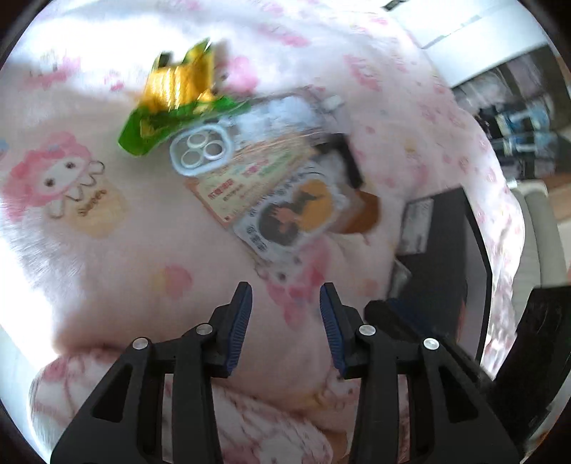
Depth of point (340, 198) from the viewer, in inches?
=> 8.5 in
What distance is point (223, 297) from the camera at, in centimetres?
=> 14.7 cm
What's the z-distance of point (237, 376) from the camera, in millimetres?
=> 136 mm
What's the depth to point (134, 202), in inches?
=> 4.9 in
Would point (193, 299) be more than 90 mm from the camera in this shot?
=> Yes
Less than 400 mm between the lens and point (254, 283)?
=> Yes
